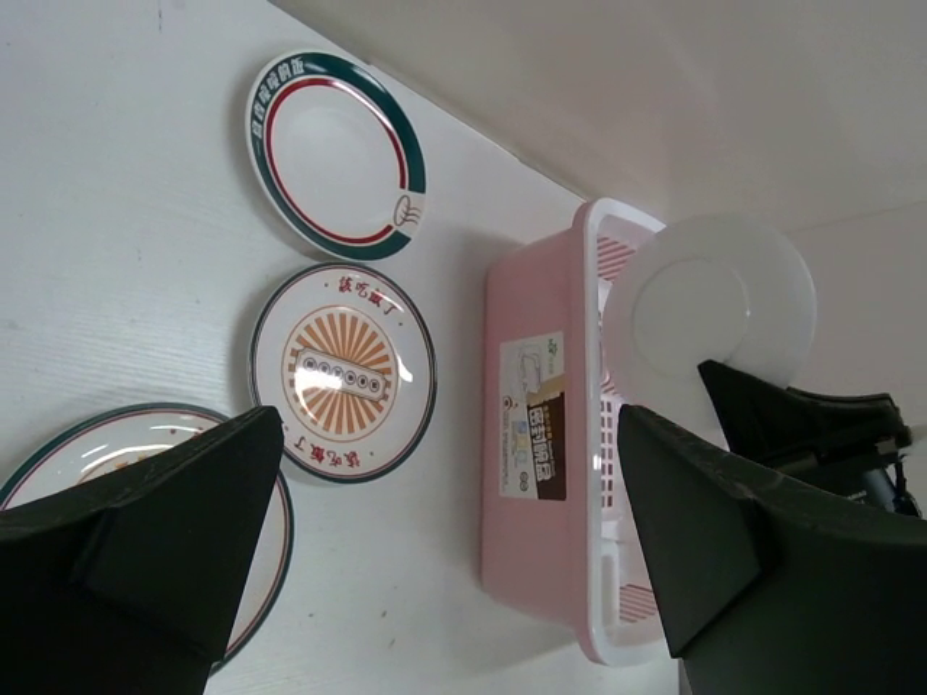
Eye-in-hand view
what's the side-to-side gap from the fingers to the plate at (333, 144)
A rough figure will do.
About 0.11m to the left.
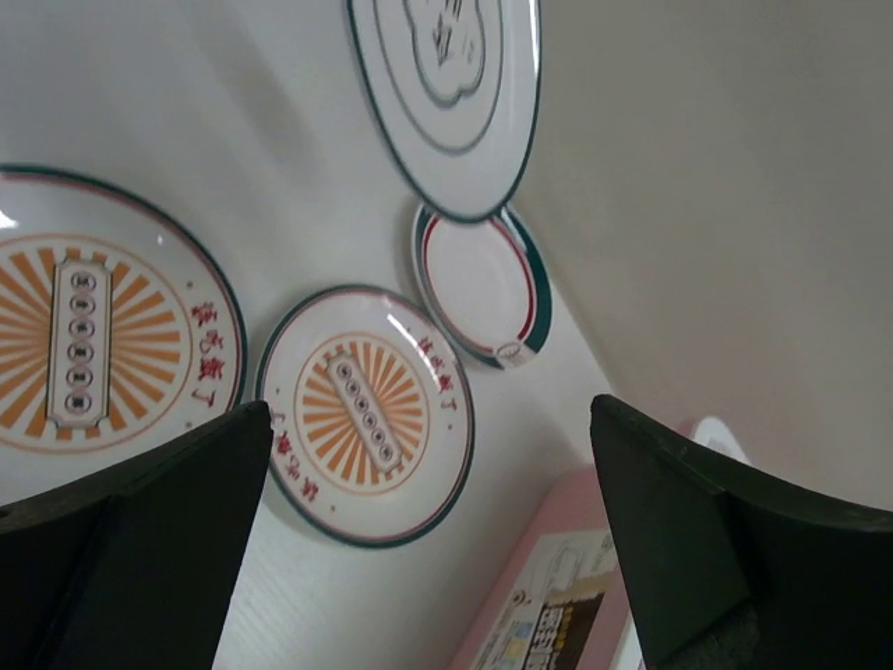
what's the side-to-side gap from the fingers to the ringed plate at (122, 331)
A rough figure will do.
About 0.17m to the left.
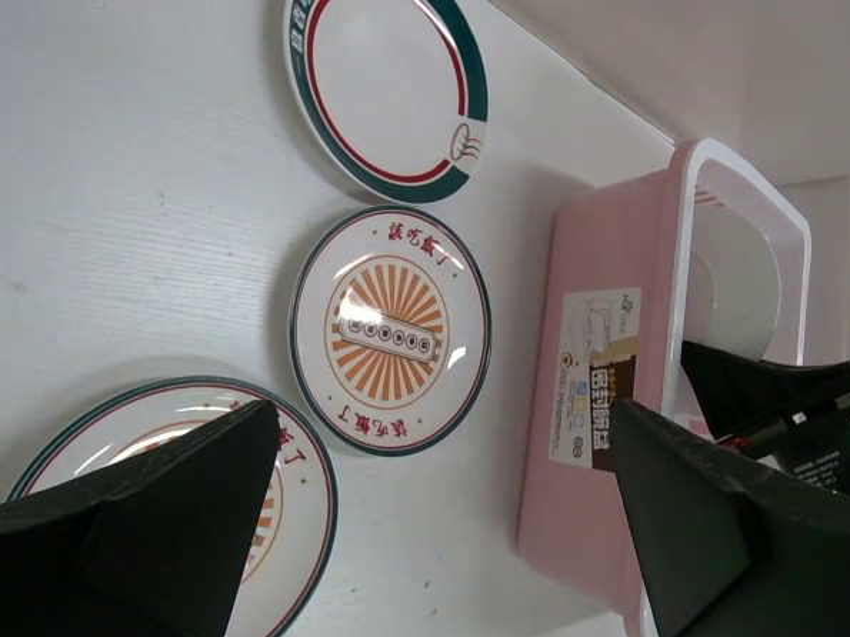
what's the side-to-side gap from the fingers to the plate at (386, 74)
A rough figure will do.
About 0.05m to the left.
